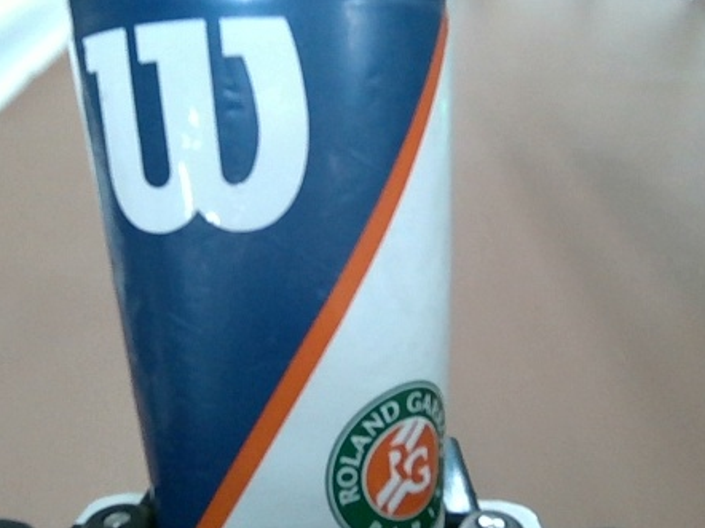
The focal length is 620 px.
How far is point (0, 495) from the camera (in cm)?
32.6
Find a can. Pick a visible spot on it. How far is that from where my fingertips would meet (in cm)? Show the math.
Where the fingertips would meet: pixel (320, 489), depth ≈ 16.4 cm
Can: pixel (260, 18), depth ≈ 8.1 cm
Forward = object depth − fingertip depth = 8.1 − 16.4 = -8.3 cm
Right of the fingertips ≈ -0.3 cm
Down from the fingertips ≈ -9.4 cm
Distance = √(forward² + right² + down²) = √((-8.3)² + (-0.3)² + (-9.4)²) = 12.5 cm
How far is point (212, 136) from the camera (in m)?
0.085
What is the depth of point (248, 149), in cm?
8.5
